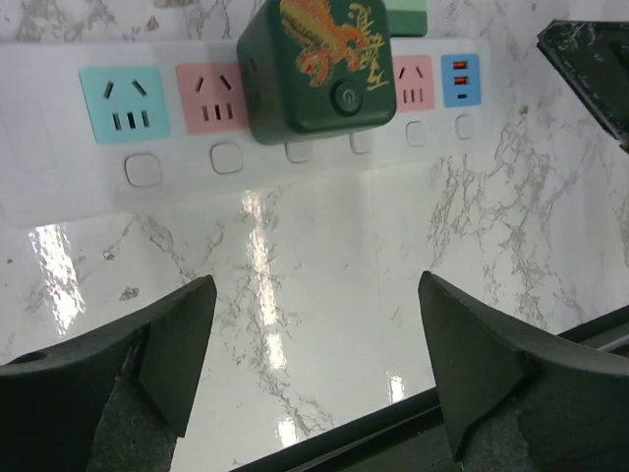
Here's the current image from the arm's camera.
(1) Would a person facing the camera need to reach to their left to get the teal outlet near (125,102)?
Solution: No
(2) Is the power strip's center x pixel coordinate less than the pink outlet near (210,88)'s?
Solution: Yes
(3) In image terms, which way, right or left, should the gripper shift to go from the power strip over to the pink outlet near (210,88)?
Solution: Right
